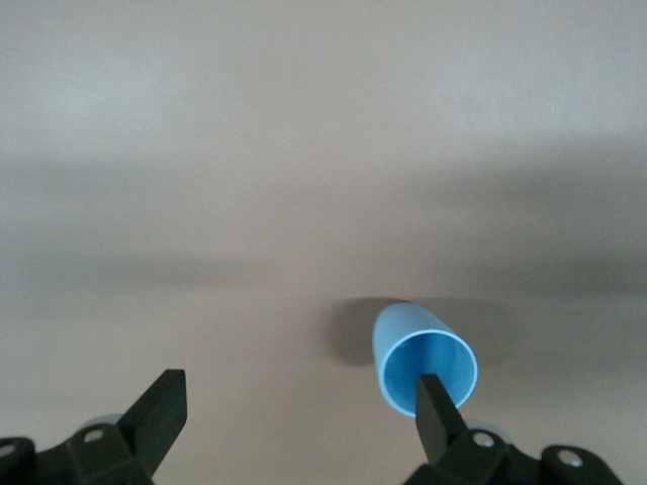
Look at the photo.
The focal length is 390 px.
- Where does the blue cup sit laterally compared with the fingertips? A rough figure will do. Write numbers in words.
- eleven centimetres to the right
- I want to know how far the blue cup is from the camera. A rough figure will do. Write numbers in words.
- forty-one centimetres
